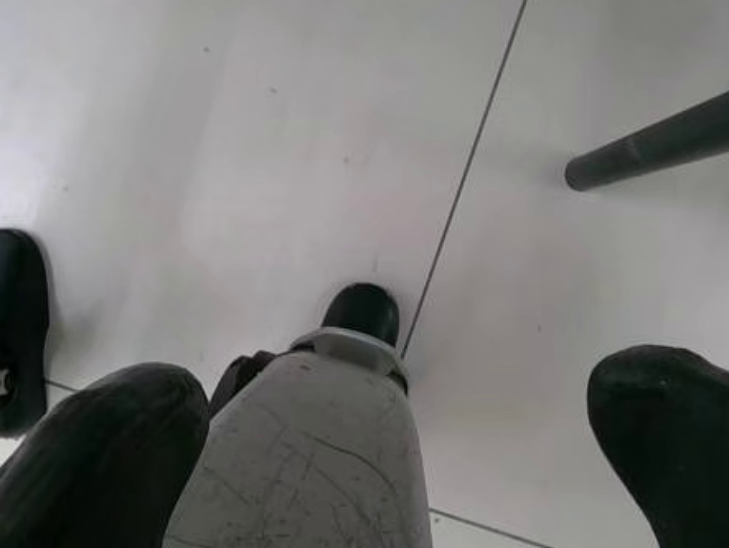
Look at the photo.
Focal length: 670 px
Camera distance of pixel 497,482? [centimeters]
about 58.8 centimeters

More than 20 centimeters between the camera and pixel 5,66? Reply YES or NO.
YES

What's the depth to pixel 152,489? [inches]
about 3.1 inches

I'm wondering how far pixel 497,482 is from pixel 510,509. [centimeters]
about 2.7 centimeters

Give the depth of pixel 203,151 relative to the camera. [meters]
about 0.589 meters

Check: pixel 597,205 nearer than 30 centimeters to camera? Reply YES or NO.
NO

